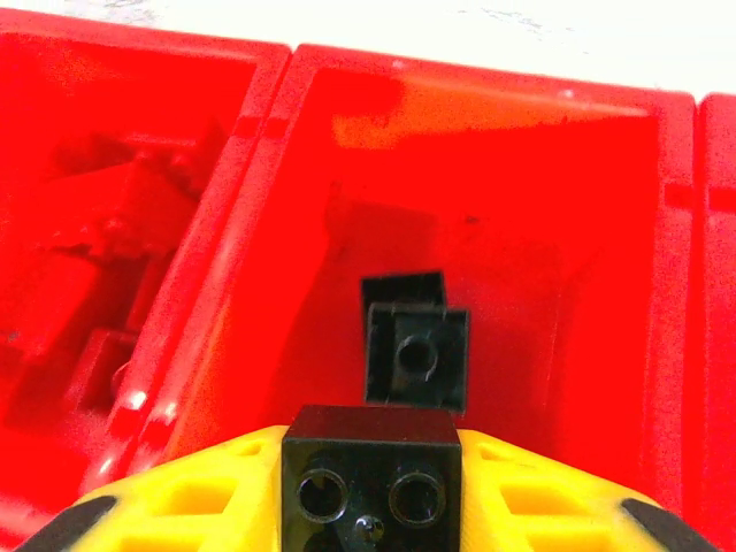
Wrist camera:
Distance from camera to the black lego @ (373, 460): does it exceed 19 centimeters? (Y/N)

N.

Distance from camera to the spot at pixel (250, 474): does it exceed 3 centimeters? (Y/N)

Y.

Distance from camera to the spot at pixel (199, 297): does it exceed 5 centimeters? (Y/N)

Y.

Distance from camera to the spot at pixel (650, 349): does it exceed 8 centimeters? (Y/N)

Y.

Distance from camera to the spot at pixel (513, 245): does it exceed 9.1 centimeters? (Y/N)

Y.

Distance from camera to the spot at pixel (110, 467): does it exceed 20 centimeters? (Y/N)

N.

